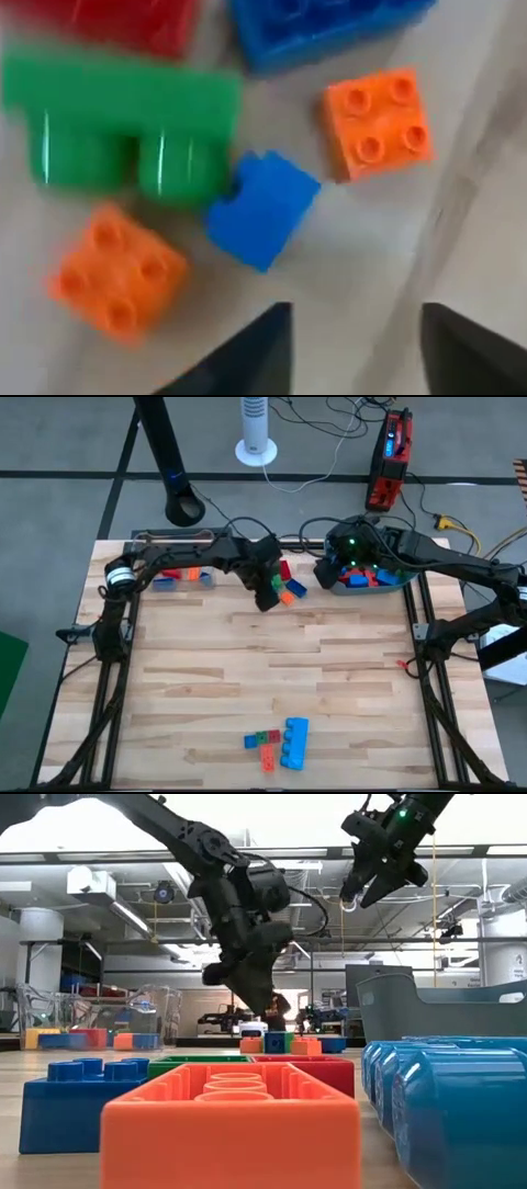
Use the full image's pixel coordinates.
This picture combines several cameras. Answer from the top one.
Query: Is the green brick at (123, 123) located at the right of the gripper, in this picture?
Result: No
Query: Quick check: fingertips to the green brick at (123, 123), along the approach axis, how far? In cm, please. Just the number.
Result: 3.6
